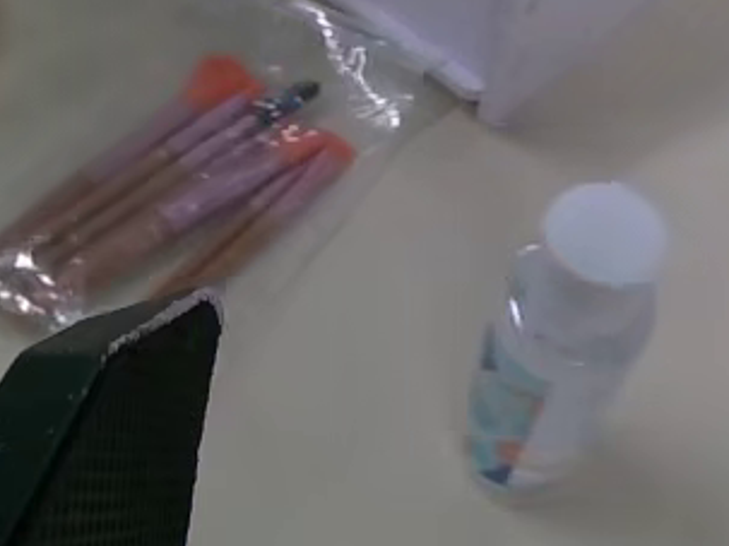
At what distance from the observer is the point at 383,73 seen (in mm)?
315

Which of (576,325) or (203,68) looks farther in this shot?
(203,68)

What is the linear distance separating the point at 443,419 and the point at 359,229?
64 millimetres

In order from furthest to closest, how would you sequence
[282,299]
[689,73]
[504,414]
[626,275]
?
[689,73], [282,299], [504,414], [626,275]

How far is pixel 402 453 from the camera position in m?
0.249

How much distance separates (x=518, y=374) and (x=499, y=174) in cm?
12.0

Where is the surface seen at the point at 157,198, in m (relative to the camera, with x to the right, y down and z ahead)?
(-0.059, -0.022, 0.280)

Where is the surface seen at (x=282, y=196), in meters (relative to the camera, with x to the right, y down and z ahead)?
(-0.024, -0.023, 0.287)

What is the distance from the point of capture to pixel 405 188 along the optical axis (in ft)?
0.961

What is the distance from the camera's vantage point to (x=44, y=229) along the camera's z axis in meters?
0.275

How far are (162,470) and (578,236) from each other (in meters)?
0.100

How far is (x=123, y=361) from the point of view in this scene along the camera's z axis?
0.079 meters

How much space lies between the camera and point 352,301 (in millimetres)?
272

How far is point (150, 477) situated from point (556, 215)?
10.2cm

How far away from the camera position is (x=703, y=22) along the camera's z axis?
33.9cm

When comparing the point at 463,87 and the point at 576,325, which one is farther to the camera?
the point at 463,87

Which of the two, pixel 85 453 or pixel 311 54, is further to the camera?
pixel 311 54

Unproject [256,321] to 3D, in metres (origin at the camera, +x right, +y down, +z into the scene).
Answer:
(-0.029, 0.013, 0.268)

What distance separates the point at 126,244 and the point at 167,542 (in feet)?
0.638

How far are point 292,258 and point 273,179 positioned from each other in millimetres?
26

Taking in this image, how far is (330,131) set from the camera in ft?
0.989

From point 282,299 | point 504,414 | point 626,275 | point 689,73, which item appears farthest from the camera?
point 689,73

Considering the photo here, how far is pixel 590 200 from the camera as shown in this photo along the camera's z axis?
0.167 metres
